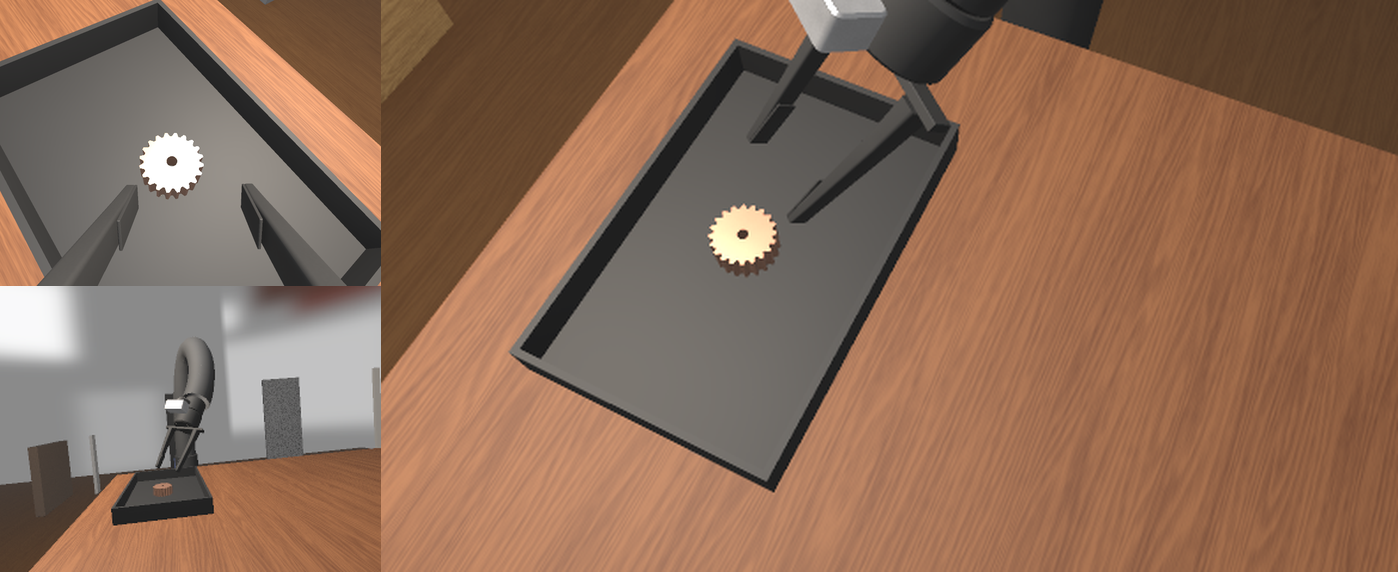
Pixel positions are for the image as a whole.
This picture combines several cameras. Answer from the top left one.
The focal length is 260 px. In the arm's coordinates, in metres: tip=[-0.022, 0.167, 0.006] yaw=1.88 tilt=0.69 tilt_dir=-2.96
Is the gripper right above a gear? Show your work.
Gear: at (168, 174)
Spot straight below the gripper: (182, 213)
Gap right in the picture ≈ -0.010 m
Gap up in the picture ≈ 0.021 m
Picture right, in the arm's axes = (cos(yaw), sin(yaw)) = (cos(1.88), sin(1.88)) = (-0.304, 0.953)
Picture up, in the arm's axes = (-sin(yaw), cos(yaw)) = (-0.953, -0.304)
Move = gap right * picture right + gap up * picture up = -0.010 * (-0.304, 0.953) + 0.021 * (-0.953, -0.304) = (-0.017, -0.016) m
Goal = tip + move = (-0.022, 0.167) + (-0.017, -0.016) = (-0.039, 0.151) m
Length of the move = sqrt((-0.017)^2 + (-0.016)^2) = 0.023 m
Lined up (within 0.02 m)? 0.023 >= 0.02, so no
